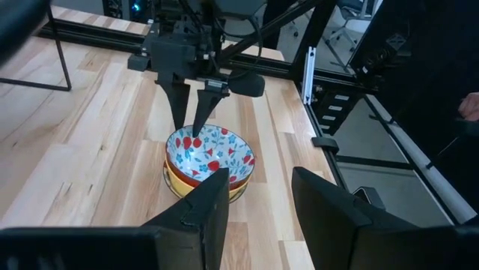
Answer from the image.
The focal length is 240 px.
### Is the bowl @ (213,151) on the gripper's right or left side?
Easy: left.

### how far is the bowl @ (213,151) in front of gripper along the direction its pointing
Close to 25.1 cm.

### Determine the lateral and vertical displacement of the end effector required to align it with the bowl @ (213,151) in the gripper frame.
It's 5.4 cm left and 9.3 cm down.

